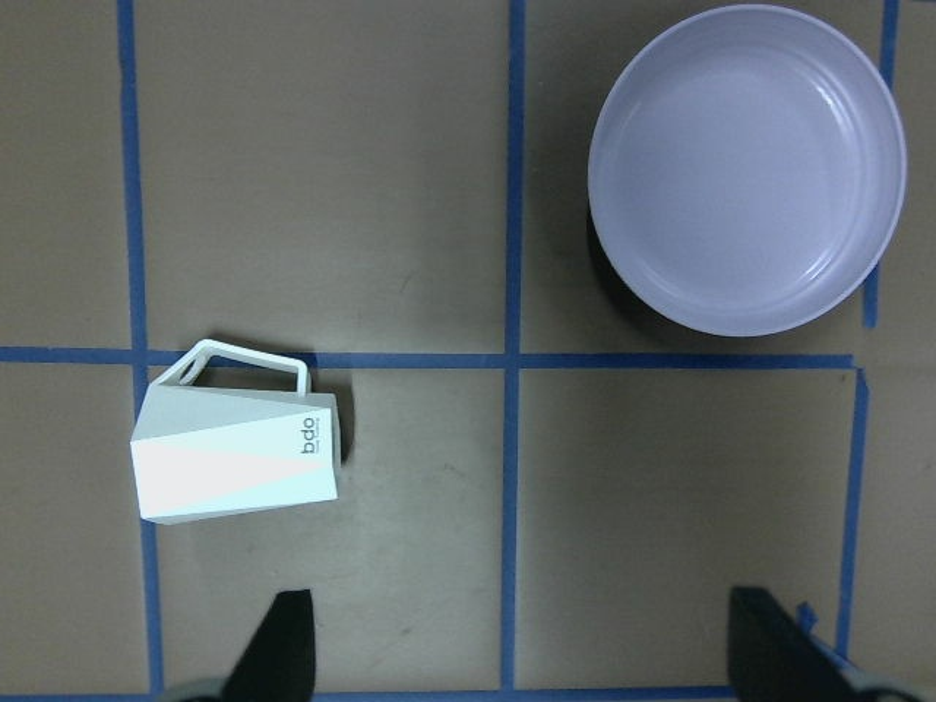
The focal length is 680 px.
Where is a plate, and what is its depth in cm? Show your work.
Location: (749, 152)
Edges: (588, 170), (906, 170)
Apparent size = 906 − 588 = 318 px
Actual size ≈ 19.9 cm
Depth = focal length × actual size / apparent size = 680 × 19.9 / 318 = 42.6 cm
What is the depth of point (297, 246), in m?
0.431
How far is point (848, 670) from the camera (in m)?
0.487
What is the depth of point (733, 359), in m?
0.455
